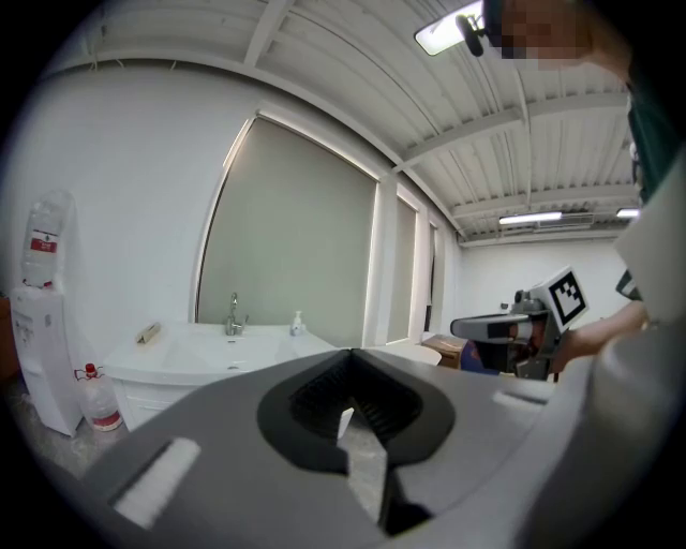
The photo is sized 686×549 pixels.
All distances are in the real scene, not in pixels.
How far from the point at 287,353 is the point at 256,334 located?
25.4 centimetres

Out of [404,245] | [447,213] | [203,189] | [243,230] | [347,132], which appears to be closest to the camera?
[203,189]

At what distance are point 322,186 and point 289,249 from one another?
0.694 m

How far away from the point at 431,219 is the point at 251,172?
275.9cm

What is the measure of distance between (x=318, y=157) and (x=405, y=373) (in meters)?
1.796

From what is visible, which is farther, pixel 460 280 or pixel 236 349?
pixel 460 280

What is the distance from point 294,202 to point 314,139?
73.7 centimetres

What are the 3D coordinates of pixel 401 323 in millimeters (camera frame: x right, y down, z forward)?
(799, 708, 2166)

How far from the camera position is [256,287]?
1.065 metres

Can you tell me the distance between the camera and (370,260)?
1.783 meters

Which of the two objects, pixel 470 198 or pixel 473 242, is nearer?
pixel 470 198

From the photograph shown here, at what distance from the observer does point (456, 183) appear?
2.018 meters

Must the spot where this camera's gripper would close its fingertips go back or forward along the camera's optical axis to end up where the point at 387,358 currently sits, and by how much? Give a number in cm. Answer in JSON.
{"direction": "back", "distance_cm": 1.9}

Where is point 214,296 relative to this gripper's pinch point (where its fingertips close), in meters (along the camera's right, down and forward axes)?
(-0.861, 0.098, 0.779)

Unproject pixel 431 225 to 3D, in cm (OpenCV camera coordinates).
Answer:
(164.6, -91.1, 280.3)

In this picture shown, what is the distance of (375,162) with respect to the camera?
161.8cm

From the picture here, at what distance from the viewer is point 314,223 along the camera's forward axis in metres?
1.360

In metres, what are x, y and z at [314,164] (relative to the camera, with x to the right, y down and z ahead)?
(-0.287, -1.032, 1.349)

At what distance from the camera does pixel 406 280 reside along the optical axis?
224.7cm

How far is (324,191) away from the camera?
1418mm

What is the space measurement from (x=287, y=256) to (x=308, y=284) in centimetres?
28.4

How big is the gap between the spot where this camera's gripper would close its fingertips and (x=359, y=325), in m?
1.649

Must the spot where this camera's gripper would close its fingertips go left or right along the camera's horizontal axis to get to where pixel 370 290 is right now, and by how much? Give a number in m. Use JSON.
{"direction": "right", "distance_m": 0.270}

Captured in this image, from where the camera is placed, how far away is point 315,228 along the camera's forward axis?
1.367m

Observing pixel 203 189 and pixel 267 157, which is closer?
pixel 203 189

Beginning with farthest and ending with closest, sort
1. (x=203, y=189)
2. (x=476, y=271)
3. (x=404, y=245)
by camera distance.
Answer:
1. (x=476, y=271)
2. (x=404, y=245)
3. (x=203, y=189)

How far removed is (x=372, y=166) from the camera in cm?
166.3
